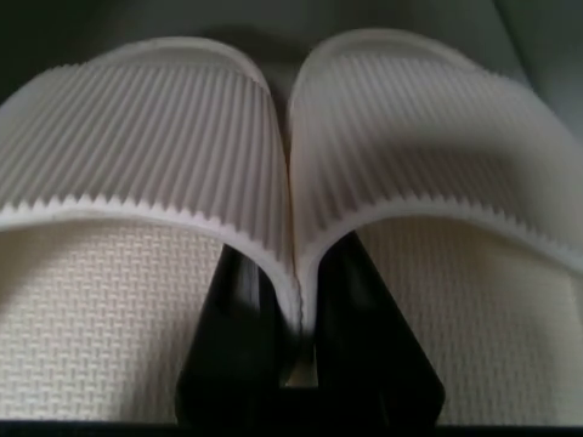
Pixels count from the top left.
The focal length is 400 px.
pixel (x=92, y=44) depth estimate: 8 inches
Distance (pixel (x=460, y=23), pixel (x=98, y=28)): 8 inches
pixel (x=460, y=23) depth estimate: 9 inches
